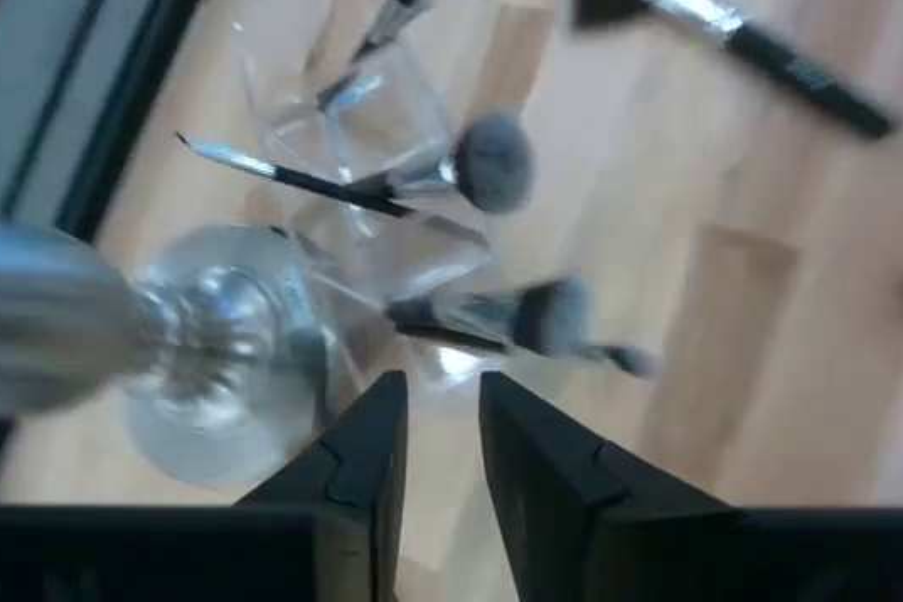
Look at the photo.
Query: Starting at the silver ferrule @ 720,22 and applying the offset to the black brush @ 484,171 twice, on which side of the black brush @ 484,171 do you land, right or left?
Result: left
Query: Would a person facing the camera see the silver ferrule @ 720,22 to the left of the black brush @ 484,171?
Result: yes
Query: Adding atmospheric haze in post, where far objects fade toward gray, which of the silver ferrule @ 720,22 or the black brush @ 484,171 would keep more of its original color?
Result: the black brush
